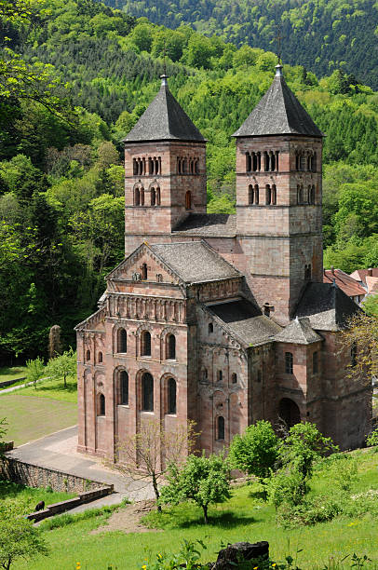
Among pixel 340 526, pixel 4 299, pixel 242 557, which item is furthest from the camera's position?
pixel 4 299

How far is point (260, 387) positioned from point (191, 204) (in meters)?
15.6

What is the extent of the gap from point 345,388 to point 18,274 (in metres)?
43.9

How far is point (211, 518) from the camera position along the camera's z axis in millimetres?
35031

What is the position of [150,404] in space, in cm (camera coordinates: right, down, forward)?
(-248, 768, 4650)

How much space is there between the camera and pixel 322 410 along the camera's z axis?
45.0 meters

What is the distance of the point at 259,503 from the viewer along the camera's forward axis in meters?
35.1

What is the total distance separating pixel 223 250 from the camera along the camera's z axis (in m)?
48.0

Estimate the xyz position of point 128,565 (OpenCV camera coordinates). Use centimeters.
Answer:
(-214, 1001, 2581)

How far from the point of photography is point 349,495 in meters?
29.1

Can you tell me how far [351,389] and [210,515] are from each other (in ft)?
48.1

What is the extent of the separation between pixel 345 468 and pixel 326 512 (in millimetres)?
3986

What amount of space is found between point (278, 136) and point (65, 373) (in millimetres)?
32393

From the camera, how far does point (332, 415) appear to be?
4466 centimetres

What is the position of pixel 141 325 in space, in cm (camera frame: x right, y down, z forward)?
(-301, 254, 4547)

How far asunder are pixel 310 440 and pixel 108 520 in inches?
470

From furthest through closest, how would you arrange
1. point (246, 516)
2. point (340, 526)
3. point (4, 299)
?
point (4, 299) > point (246, 516) > point (340, 526)

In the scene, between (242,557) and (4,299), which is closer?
(242,557)

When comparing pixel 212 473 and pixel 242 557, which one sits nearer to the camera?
pixel 242 557

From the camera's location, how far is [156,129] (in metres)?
51.1

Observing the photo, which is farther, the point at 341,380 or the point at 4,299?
the point at 4,299

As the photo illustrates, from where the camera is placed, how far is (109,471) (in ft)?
153

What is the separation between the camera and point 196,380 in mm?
44219
